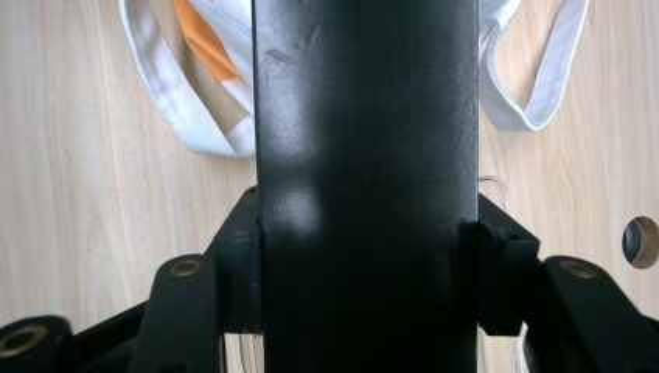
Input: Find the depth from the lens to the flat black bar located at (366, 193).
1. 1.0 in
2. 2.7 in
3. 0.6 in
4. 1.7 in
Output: 2.
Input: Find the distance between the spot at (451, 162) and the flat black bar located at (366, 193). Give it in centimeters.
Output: 1.9 cm
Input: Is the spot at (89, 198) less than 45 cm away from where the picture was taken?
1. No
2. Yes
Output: 2.
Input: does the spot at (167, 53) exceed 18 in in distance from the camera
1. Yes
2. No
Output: 2.
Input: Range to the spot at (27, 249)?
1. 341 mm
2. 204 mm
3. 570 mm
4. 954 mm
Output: 2.
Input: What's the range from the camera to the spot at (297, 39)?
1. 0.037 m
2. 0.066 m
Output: 2.
